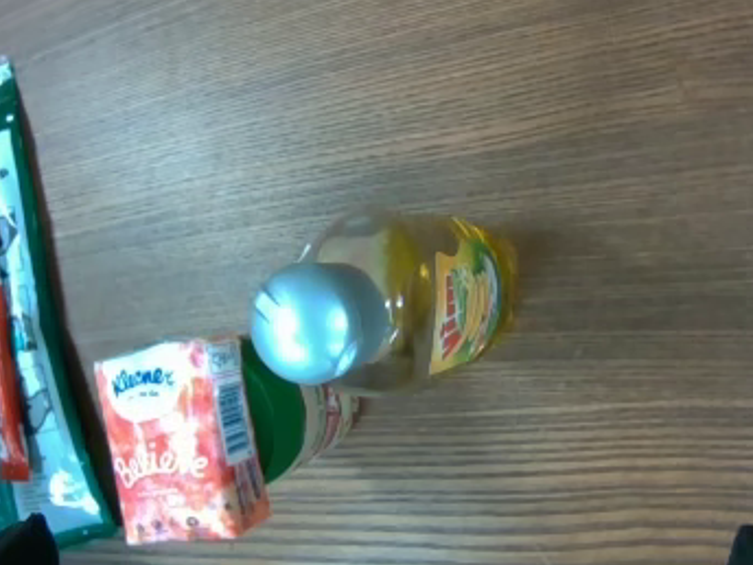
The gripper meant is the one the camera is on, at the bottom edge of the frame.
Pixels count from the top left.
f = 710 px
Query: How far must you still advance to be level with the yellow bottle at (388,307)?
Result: 10.5 cm.
